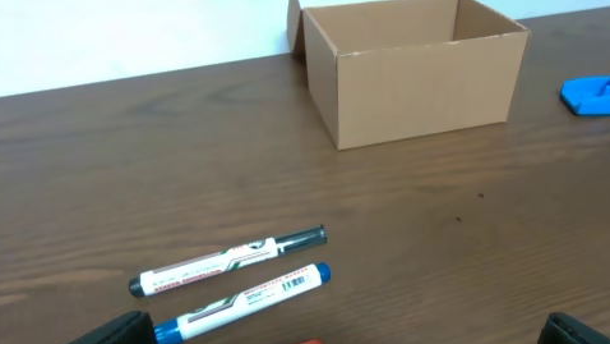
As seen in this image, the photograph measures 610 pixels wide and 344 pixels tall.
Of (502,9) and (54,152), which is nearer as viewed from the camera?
(54,152)

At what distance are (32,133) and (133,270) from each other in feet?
0.858

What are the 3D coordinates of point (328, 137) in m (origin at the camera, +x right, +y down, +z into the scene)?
(0.025, -0.035, 0.432)

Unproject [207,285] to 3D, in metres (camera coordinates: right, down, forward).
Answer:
(-0.068, 0.080, 0.294)

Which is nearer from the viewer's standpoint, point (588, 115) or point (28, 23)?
point (588, 115)

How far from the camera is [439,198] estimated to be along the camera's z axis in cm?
34.7

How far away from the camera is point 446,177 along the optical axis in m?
0.368

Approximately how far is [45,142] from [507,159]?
0.473m

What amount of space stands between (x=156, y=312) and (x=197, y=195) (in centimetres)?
11.8

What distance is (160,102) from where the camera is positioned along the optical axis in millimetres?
515

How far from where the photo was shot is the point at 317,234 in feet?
1.020

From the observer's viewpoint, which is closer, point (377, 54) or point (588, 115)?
point (377, 54)

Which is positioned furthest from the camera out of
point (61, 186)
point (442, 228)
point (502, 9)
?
point (502, 9)

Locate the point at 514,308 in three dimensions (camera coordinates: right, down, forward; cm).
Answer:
(13.8, 9.0, 25.7)

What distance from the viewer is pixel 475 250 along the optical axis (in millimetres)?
299

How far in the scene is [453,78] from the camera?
382 mm

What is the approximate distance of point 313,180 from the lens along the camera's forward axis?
378 millimetres

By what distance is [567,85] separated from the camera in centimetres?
45.8

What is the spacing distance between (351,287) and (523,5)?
0.619 metres

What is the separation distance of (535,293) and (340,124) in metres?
0.217

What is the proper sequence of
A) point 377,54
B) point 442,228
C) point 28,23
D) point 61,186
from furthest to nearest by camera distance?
point 28,23 > point 61,186 > point 377,54 > point 442,228

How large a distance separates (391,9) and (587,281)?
344mm

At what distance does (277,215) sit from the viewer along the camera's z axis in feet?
1.136
